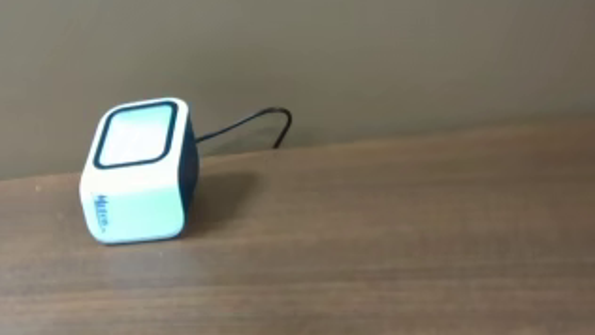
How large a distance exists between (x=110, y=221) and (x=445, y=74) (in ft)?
1.147

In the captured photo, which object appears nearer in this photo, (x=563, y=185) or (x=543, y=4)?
(x=563, y=185)

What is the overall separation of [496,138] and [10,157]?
545 mm

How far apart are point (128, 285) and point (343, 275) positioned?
16.5 cm

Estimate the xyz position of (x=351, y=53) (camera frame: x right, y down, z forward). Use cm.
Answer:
(5.2, -11.3, 61.7)

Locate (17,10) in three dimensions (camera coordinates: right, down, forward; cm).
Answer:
(-30.1, -17.0, 62.8)

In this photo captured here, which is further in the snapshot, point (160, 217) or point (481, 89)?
point (481, 89)

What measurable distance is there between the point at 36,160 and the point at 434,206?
471mm

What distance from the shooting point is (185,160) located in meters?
0.528

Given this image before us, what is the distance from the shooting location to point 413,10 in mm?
592

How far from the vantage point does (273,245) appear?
1.594ft

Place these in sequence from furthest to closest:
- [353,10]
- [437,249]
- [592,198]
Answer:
[353,10]
[592,198]
[437,249]

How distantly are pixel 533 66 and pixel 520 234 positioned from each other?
8.66 inches

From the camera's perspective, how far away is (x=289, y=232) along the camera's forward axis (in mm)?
501

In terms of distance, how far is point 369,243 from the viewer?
467 mm

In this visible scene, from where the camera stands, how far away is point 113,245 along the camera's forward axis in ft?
1.722

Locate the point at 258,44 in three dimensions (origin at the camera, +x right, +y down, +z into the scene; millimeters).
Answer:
(-40, -125, 620)

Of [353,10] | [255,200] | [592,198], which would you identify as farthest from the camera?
[353,10]

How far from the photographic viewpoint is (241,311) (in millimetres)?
415

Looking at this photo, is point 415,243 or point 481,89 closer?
point 415,243

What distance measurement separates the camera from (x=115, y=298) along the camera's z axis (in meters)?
0.450

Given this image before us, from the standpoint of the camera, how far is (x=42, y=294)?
47.0cm

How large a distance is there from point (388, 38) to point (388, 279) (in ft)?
0.894
